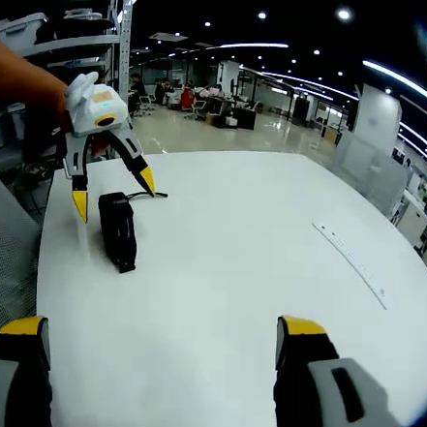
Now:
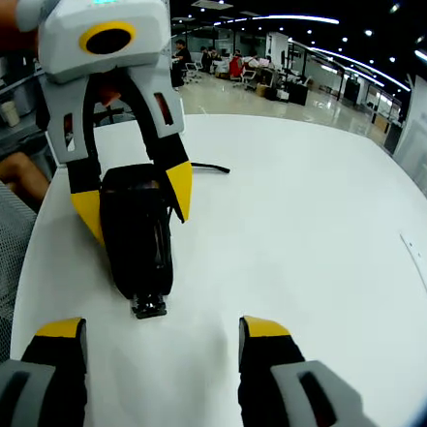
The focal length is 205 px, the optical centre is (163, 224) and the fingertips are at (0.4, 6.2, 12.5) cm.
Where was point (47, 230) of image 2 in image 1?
[52, 232]
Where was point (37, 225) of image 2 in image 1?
[43, 231]
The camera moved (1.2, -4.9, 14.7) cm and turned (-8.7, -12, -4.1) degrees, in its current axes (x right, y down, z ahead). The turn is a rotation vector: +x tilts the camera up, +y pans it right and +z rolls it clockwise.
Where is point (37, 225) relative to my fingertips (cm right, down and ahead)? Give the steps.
Match in image 1: (43, 231)
Lens distortion: noticeable, but triangulation still works here
Corrected for the turn = (43, 231) rotated by (8.7, 12, 4.1) degrees = (95, 194)
Disparity in x = 95 - 37 = 58 px
Pixels from centre = 95 - 163 = -68 px
Depth = (focal length * move right - pixels from centre * move ahead) / disparity = (205 * 1.2 - (-68) * 14.7) / 58 = (246 - (-999.6)) / 58 = 1245.6 / 58 = 21.5 cm
Right of the camera: about -15.3 cm
Down from the camera: about 0.1 cm
Offset = (right, down, depth) - fingertips = (-15.3, 0.1, 21.5) - (0.4, 6.2, 12.5) = (-15.7, -6.1, 9.0) cm
Between the fingers? no
